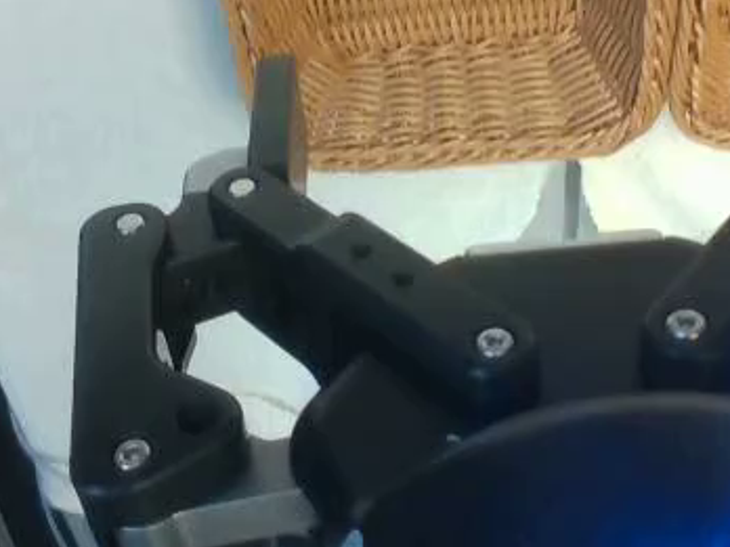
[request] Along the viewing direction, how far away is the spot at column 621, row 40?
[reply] 58.5cm
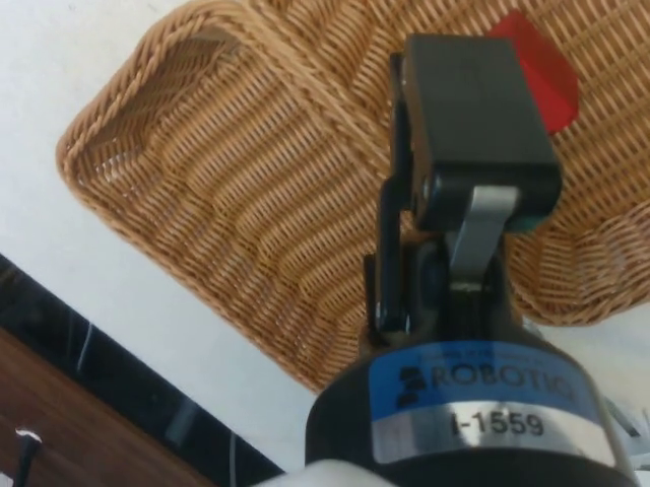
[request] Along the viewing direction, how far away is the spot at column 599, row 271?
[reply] 38.8cm
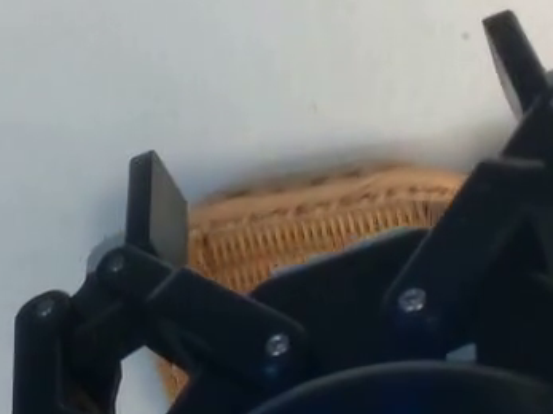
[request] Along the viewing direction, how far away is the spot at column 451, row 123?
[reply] 54.1cm
